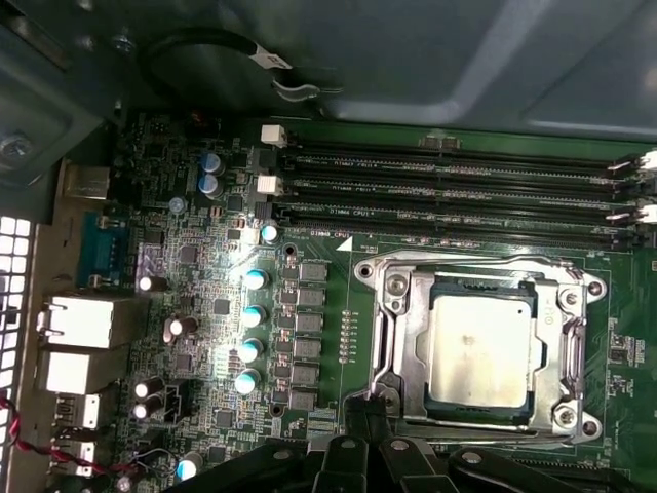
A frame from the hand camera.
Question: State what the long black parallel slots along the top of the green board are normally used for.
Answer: Holding memory modules

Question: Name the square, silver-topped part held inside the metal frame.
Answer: A computer processor (CPU)

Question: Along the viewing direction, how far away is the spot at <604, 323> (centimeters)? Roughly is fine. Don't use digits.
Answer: sixteen centimetres

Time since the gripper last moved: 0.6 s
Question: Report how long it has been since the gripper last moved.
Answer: It has been 0.6 s since the gripper last moved.

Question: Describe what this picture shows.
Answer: A black gripper reaches over a green computer motherboard inside a metal case, with a processor in its socket, a row of long black slots and many small electronic components.

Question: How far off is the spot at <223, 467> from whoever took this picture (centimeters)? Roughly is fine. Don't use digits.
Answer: nine centimetres

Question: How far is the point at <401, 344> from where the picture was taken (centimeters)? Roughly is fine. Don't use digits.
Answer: sixteen centimetres

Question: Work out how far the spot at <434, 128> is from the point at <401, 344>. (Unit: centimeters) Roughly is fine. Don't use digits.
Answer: nine centimetres

